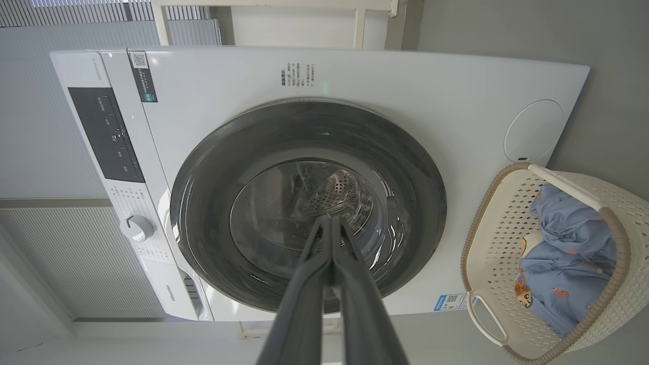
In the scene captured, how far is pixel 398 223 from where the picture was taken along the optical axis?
447 mm

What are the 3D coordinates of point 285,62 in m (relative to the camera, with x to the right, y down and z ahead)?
(-0.051, -0.157, 0.335)

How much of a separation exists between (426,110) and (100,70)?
0.453 m

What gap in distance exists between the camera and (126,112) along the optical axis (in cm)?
35.2

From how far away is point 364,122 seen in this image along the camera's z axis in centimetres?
33.7

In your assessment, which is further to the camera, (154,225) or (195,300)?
(195,300)

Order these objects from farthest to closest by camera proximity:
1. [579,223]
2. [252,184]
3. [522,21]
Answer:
[522,21] → [252,184] → [579,223]

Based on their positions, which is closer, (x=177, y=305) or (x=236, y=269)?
(x=236, y=269)

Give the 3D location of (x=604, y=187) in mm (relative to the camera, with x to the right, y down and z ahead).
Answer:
(360, 9, 312)

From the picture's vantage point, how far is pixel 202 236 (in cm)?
44.2

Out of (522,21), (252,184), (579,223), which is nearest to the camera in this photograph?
(579,223)

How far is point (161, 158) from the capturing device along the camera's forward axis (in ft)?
1.279

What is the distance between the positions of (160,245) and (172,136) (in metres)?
0.233

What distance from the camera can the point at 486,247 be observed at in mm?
493

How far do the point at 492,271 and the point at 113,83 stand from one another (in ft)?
2.331

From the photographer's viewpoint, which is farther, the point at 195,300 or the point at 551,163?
the point at 195,300

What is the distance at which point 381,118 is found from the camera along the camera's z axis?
344 millimetres

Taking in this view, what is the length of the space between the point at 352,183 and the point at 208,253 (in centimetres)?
29.3

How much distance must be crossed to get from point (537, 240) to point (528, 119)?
189 mm

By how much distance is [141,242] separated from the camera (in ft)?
1.528

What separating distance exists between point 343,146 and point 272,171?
0.142 m

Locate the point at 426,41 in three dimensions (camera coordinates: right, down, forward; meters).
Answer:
(0.380, -0.518, 0.941)

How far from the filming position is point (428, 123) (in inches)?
15.29
